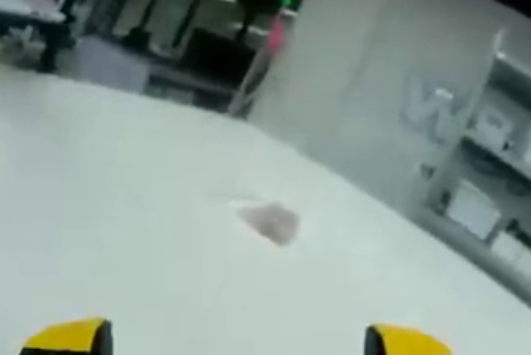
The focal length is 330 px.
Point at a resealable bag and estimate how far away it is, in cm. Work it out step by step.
Pixel: (267, 222)
Endpoints: (237, 199), (295, 234)
Size in the image = √((295 − 237)² + (234 − 199)²) = 68 px
True size ≈ 9.4 cm
Depth = focal length × true size / size in the image = 330 × 9.4 / 68 = 45.6 cm
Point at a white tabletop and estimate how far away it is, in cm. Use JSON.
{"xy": [21, 240], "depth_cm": 19.8}
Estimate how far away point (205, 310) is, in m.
0.230
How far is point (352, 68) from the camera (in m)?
2.474
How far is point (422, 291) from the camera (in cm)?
44.1
